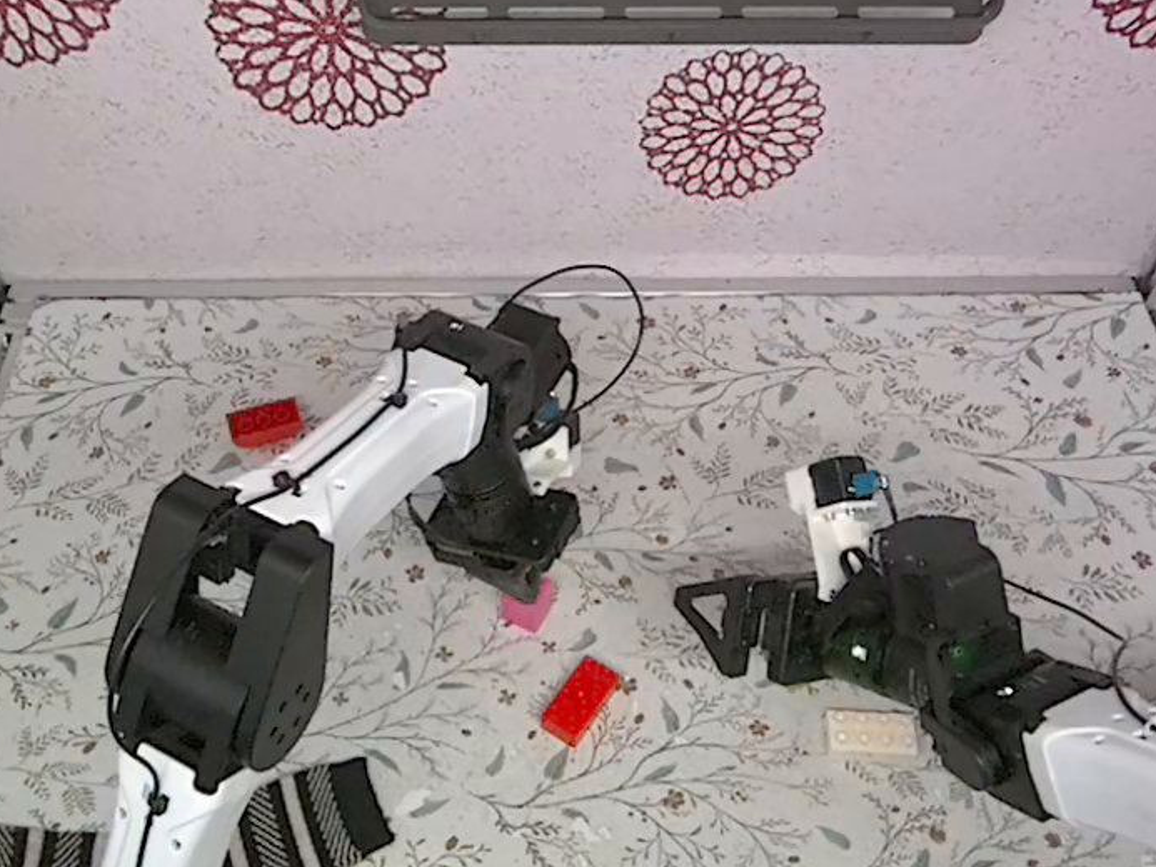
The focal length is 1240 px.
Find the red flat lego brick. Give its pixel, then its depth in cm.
(591, 689), 94.6 cm
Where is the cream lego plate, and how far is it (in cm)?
(843, 731), 92.4 cm
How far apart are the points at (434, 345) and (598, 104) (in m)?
0.466
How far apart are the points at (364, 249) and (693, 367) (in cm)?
35.1
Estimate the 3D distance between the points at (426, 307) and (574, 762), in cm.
49.3
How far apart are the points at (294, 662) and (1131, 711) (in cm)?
41.5
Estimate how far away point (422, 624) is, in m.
1.002
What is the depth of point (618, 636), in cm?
100.0
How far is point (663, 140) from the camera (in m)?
1.164
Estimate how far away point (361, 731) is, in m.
0.946
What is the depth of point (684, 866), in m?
0.878
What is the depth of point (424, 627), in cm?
100.0
